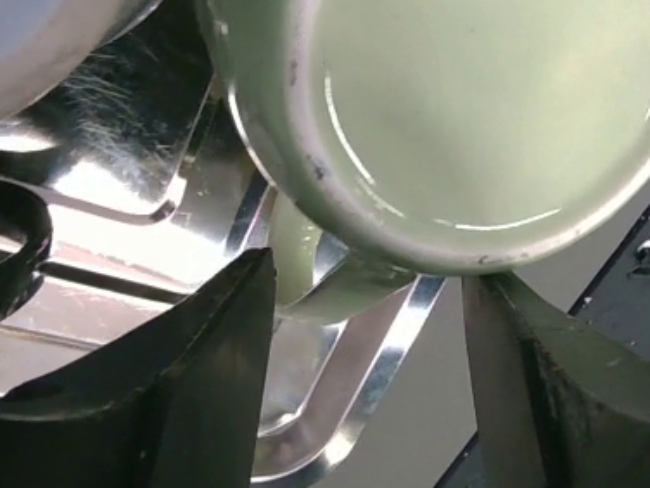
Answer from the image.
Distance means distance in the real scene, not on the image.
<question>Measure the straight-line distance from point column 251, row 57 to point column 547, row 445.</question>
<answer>6.5 centimetres.</answer>
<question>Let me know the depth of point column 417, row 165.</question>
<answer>10.4 centimetres.</answer>
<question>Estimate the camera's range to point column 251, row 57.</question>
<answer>9.8 centimetres.</answer>
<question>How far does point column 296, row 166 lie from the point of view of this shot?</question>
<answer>10.2 centimetres.</answer>
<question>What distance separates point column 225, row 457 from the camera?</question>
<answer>10.6 centimetres.</answer>
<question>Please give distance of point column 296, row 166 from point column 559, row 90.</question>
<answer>4.3 centimetres.</answer>
